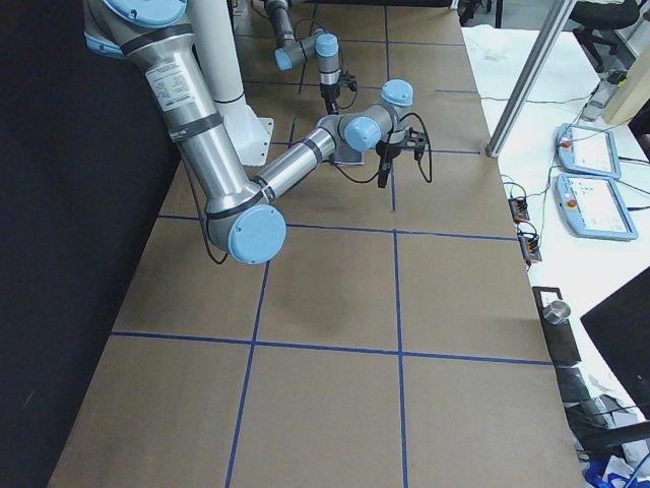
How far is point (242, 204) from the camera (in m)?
0.68
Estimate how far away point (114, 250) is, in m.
1.19
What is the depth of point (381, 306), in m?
1.08
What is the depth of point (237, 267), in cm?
115.3
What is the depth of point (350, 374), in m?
0.97
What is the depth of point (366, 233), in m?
1.23
